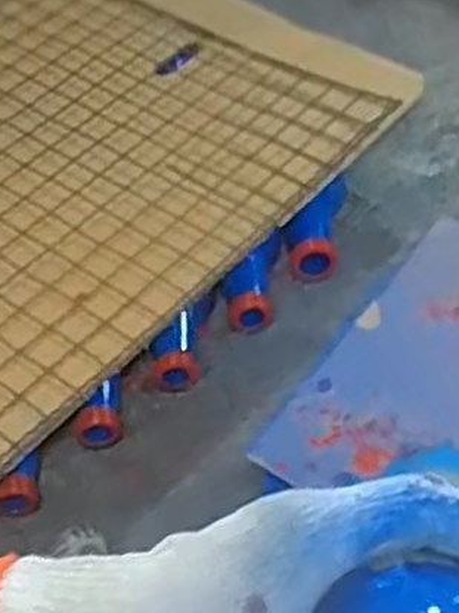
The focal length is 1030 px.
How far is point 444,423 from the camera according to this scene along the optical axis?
0.64 m

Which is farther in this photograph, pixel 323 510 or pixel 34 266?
pixel 34 266

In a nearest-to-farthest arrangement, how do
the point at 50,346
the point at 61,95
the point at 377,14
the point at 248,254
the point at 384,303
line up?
the point at 384,303 → the point at 50,346 → the point at 248,254 → the point at 61,95 → the point at 377,14

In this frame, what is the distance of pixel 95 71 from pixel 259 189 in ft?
0.82

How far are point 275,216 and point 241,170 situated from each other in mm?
69

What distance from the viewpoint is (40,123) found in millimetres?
1046

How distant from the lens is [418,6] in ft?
4.31

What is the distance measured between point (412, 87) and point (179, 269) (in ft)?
1.05

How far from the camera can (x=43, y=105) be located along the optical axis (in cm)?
106.2

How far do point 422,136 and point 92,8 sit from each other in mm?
398

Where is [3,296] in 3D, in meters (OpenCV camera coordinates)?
(-0.202, -0.009, 0.912)

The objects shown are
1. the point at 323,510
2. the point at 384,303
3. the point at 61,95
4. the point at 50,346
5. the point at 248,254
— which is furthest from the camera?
the point at 61,95

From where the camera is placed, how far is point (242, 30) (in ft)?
3.75

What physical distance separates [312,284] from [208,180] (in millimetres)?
151

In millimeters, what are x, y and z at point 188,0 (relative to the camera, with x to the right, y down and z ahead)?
(-47, -343, 1177)

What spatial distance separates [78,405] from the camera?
0.85 metres

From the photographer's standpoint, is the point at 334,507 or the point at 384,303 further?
the point at 384,303

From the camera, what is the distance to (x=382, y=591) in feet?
0.99

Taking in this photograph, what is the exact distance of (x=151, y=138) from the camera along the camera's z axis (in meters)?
1.04

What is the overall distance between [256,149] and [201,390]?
242 millimetres

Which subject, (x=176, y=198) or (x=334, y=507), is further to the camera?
(x=176, y=198)

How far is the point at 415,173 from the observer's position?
3.751 feet

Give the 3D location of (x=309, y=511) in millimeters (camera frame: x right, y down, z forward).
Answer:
(24, 62, 307)
